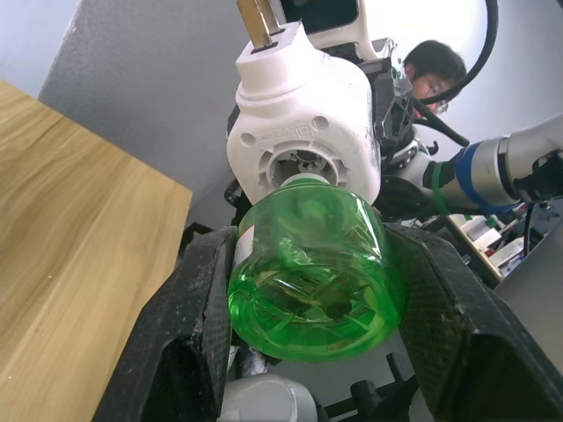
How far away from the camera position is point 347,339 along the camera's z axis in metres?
0.085

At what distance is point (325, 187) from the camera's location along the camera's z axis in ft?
0.305

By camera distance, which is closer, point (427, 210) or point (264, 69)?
point (264, 69)

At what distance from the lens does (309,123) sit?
0.349 ft

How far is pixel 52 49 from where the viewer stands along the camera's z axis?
2.020ft

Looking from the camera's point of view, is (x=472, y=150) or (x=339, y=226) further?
(x=472, y=150)

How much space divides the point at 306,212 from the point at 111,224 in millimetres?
372

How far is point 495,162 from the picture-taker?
0.278 meters

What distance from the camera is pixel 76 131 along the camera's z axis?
490 mm

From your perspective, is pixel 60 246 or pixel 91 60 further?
pixel 91 60

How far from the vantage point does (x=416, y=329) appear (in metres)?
0.074

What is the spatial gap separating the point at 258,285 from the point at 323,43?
0.130 meters

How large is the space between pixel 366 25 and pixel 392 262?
125 millimetres

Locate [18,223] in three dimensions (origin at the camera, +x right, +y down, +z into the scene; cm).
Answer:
(-24.7, 1.3, 32.7)

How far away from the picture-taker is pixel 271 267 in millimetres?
76

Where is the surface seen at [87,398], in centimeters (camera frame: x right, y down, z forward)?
(-14.5, 14.3, 26.2)

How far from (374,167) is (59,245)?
1.090 feet

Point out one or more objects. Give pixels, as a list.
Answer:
- person (430, 74)
